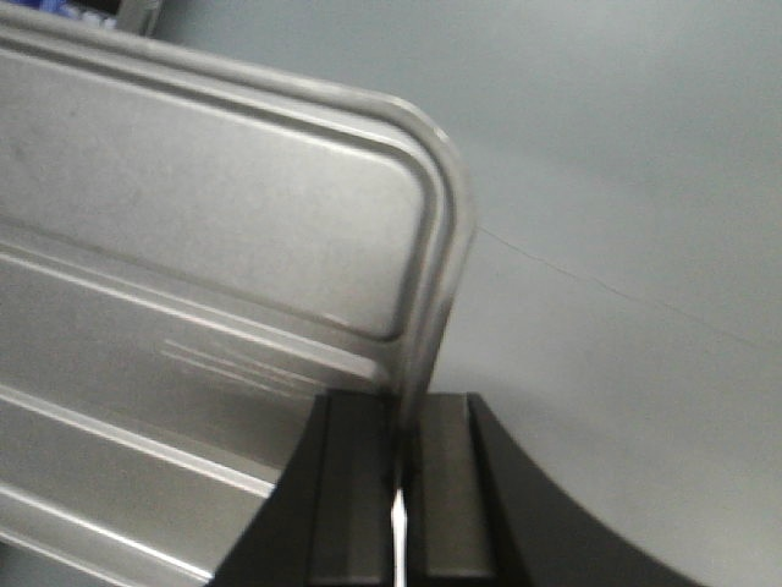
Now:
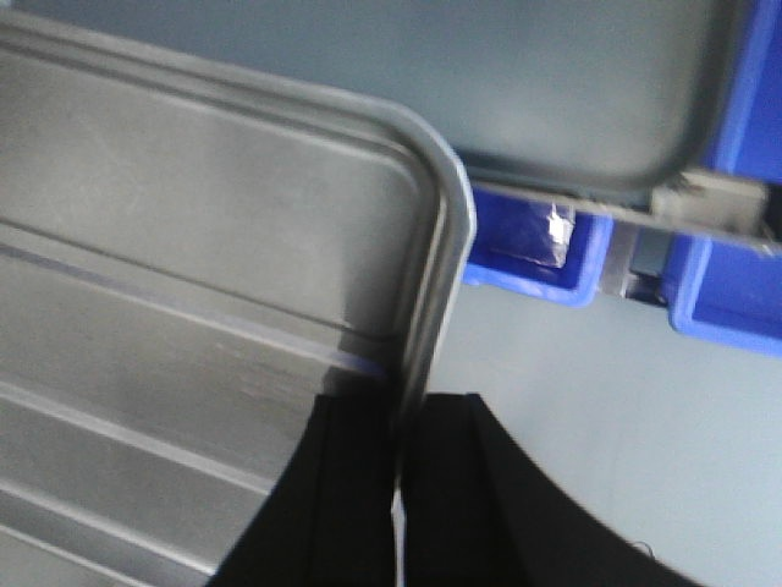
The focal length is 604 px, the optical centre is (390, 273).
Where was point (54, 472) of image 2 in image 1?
[50, 474]
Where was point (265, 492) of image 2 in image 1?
[263, 494]
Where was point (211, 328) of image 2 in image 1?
[207, 329]
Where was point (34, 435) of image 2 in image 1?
[29, 437]
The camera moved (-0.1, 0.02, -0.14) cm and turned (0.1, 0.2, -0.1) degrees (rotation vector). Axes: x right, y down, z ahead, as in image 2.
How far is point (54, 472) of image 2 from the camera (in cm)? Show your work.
In image 1: (50, 474)
Lens distortion: small
With the camera's turn undone = (50, 474) rotated by (-0.1, -0.2, 0.1) degrees = (47, 475)
Shift in x = 47 - 54 = -7 px, too small to triangulate
Estimated depth ≈ 14.7 cm
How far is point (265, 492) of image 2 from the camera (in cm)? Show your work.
In image 1: (263, 494)
Lens distortion: small
With the camera's turn undone = (263, 494) rotated by (-0.1, -0.2, 0.1) degrees = (260, 495)
Shift in x = 260 - 265 = -5 px, too small to triangulate
Estimated depth ≈ 13.9 cm
